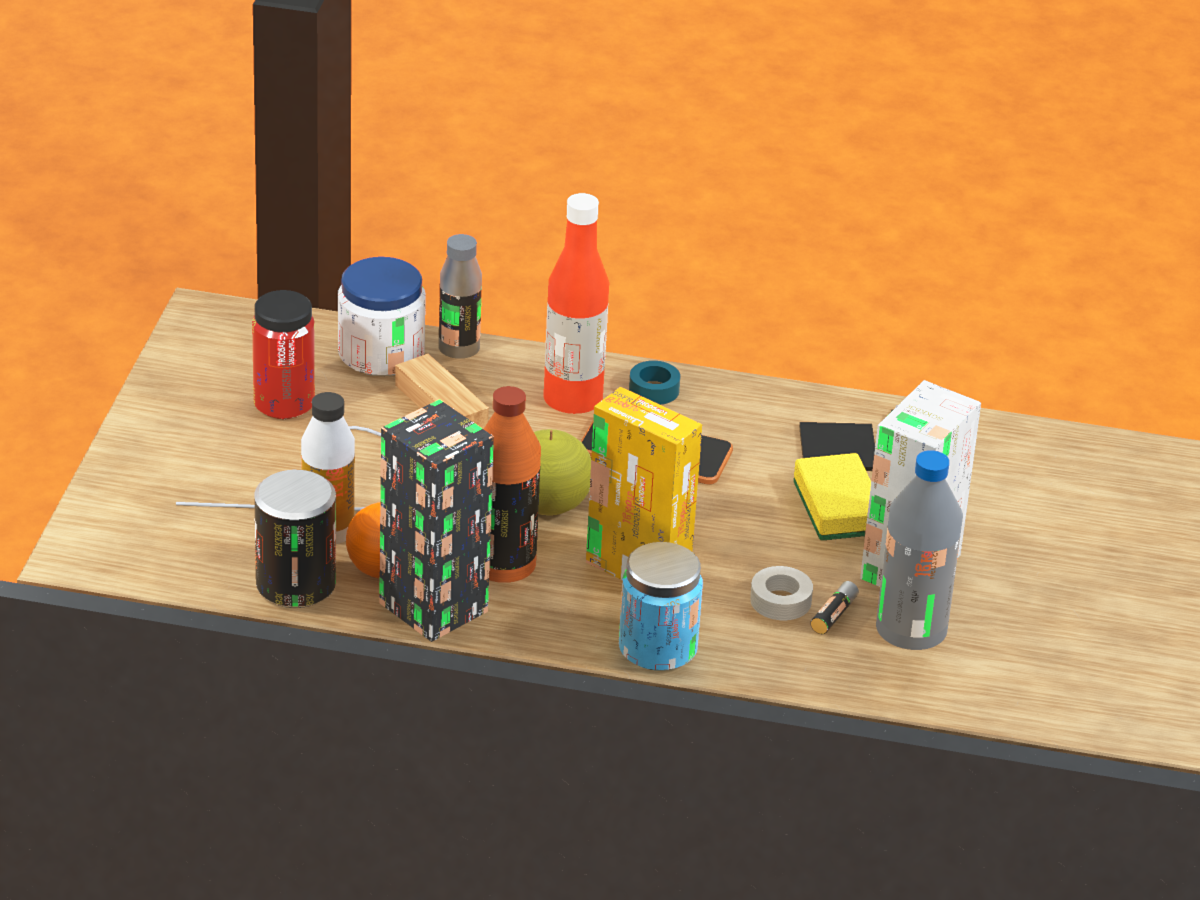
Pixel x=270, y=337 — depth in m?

It's roughly 3.34 m from the lens.

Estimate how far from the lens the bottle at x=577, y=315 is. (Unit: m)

It's about 3.36 m away.

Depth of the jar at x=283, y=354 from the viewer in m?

It's about 3.35 m away.

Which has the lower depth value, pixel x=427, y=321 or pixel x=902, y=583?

Pixel x=902, y=583 is closest.

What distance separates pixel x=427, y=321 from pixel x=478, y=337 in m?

The distance is about 1.55 m.

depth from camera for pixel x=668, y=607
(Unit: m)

About 3.06 m.

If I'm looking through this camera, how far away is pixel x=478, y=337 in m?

I'd say 3.50 m.

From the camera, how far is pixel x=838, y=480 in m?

It's about 3.31 m away.

